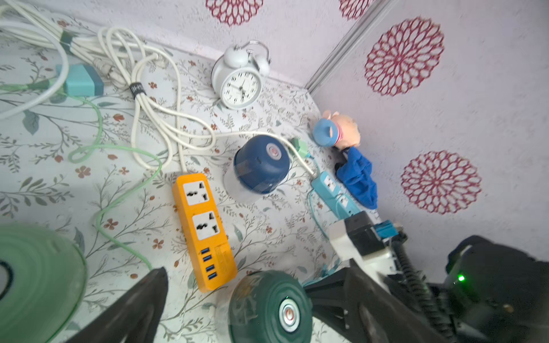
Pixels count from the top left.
On screen, is the blue power strip @ (x=344, y=207) positioned down or up compared with the orange plastic power strip @ (x=214, y=266)?
Answer:
up
Which sideways direction, as seen in the image, moves the gripper toward the blue power strip @ (x=344, y=207)?
Answer:
right
gripper too close to the orange plastic power strip @ (x=214, y=266). which way should it move sideways, left or right?
Answer:
right
In camera depth, does carrying the blue power strip @ (x=344, y=207) to the orange plastic power strip @ (x=214, y=266) take it farther from the lens or closer to the lens?
Answer:
closer
